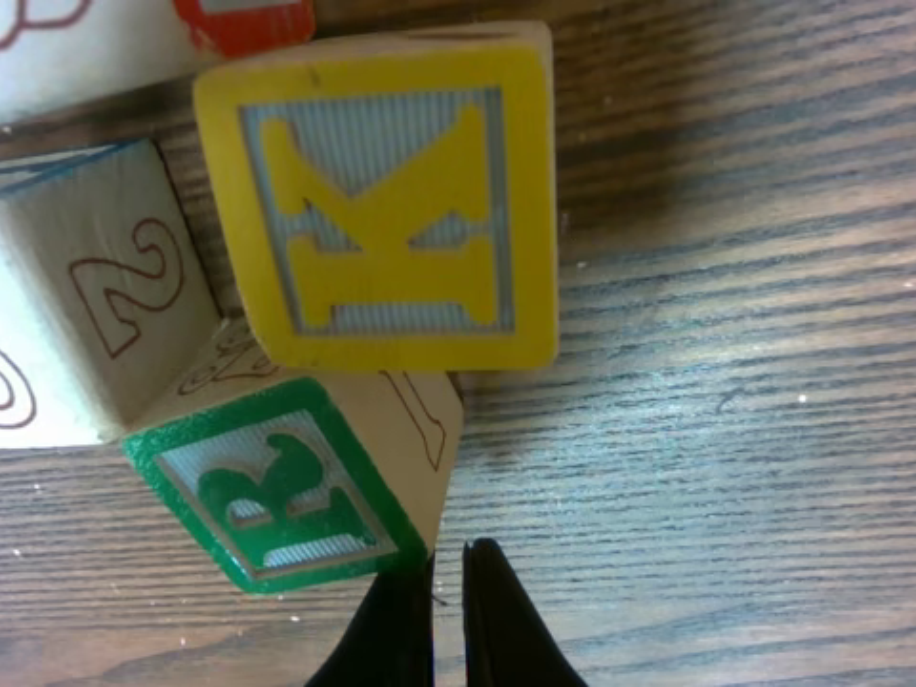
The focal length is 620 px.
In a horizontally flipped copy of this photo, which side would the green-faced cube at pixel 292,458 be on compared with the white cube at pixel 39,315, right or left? left
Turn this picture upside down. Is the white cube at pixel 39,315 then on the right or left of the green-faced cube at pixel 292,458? right
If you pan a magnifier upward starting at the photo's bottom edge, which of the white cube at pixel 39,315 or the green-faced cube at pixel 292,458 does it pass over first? the green-faced cube
